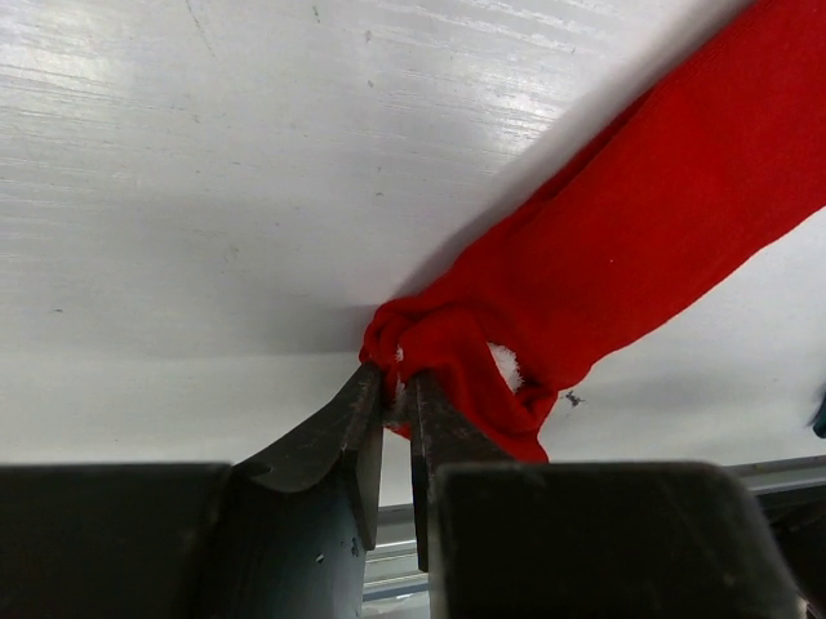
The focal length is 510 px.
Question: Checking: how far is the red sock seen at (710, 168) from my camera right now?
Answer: Around 129 mm

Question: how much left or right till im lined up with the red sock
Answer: Right 82 mm

